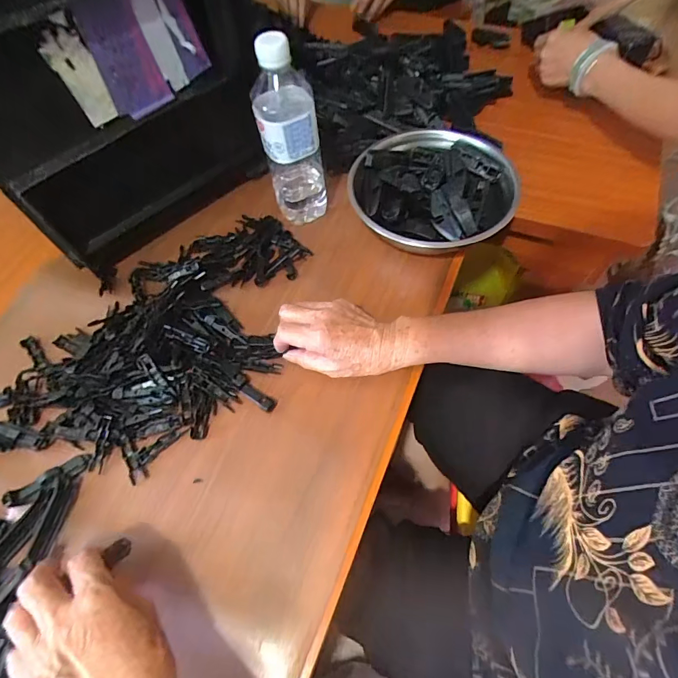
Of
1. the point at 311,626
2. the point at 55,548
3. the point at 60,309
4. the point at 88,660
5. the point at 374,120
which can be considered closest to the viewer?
the point at 88,660

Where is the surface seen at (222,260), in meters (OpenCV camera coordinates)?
(-0.149, -0.100, 0.514)

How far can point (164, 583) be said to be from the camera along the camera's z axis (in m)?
0.36

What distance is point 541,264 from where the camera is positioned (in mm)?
630

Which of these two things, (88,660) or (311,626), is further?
(311,626)

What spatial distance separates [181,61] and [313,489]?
0.46m

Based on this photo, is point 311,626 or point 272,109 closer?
point 311,626

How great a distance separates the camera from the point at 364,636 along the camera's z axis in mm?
422

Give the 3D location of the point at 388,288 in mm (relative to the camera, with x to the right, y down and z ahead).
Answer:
(65, -65, 523)

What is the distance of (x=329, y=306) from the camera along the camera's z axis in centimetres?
41.8

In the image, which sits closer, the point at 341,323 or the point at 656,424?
the point at 656,424

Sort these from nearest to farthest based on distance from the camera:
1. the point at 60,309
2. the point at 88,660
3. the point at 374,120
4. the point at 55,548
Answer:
1. the point at 88,660
2. the point at 55,548
3. the point at 60,309
4. the point at 374,120

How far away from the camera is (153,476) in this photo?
398mm

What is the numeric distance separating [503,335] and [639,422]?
0.411 feet

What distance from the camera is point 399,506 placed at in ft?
2.76

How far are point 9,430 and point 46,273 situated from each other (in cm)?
19.9

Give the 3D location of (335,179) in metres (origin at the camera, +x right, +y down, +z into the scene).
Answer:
(-0.005, -0.237, 0.598)

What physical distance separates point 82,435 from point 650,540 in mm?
476

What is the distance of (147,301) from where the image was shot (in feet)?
1.59

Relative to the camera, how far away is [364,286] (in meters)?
0.53

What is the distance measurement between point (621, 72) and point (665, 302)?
1.483 feet

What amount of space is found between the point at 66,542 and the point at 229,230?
1.307 feet

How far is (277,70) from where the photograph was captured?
0.39 m
